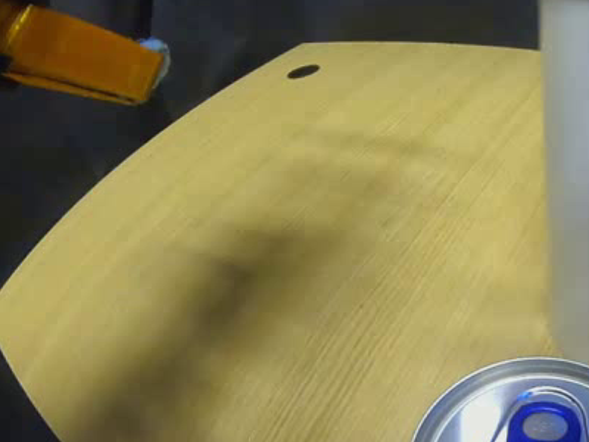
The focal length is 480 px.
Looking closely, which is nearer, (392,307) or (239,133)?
(392,307)

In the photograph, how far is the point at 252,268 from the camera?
0.406 meters

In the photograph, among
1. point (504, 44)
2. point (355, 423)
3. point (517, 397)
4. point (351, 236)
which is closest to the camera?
point (517, 397)

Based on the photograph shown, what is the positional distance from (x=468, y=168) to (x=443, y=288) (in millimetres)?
139

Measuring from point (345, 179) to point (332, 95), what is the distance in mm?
207

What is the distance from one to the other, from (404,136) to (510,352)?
0.286 metres

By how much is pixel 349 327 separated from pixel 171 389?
15.4 cm

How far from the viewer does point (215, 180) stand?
548mm

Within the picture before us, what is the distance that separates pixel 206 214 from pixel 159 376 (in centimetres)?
20.0

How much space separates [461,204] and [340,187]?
4.98 inches

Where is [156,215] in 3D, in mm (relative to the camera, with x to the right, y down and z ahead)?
(-164, -10, 530)

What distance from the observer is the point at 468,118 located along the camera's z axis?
17.53 inches

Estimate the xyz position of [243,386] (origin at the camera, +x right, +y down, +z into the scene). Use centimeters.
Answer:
(-4.5, 12.4, 31.5)

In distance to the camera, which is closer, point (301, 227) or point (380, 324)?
point (380, 324)

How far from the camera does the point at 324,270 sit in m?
0.370

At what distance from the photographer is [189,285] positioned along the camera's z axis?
419 millimetres

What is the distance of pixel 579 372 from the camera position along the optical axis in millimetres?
100

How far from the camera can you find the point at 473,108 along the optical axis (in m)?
0.456

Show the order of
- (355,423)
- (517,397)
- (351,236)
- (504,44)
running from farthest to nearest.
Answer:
1. (504,44)
2. (351,236)
3. (355,423)
4. (517,397)

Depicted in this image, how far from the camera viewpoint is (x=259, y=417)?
290 mm

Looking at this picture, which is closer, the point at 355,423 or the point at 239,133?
the point at 355,423

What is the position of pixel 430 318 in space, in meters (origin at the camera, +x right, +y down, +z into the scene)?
(0.087, 0.073, 0.293)

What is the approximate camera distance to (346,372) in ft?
0.952
